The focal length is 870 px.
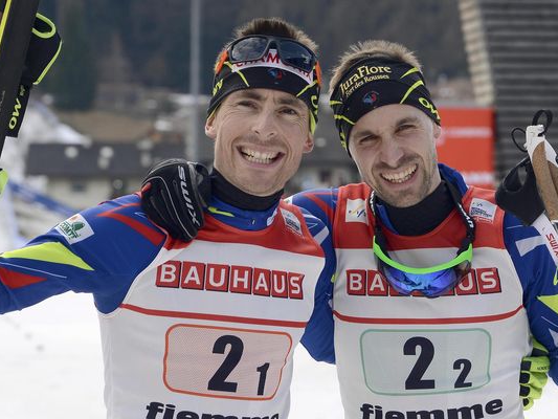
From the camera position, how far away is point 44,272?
2317 mm

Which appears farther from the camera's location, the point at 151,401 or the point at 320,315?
the point at 320,315

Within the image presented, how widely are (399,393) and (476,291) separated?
41cm

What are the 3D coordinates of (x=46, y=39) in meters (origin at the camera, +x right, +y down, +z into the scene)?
(-0.59, -0.43, 2.22)

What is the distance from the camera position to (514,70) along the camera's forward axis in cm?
1231

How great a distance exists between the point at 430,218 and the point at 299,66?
2.15 feet

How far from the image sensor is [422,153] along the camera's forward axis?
2.76m

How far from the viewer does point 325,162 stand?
42848 mm

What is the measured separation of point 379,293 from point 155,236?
2.53ft

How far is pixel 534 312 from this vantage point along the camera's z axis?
2796 millimetres

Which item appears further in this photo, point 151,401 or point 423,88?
point 423,88

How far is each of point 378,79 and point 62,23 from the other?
79729 mm

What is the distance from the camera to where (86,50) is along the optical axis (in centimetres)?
7316

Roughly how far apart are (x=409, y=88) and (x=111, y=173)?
43.4m

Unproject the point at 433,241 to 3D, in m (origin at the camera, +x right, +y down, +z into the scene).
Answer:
(0.50, 0.10, 2.83)

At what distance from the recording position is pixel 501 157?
1164 centimetres

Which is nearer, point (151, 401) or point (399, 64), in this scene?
point (151, 401)

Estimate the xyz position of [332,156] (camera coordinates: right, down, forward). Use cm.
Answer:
(261, -258, 4254)

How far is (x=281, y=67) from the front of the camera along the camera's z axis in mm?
2656

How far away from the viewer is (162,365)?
248 cm

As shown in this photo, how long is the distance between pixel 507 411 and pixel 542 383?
152 mm
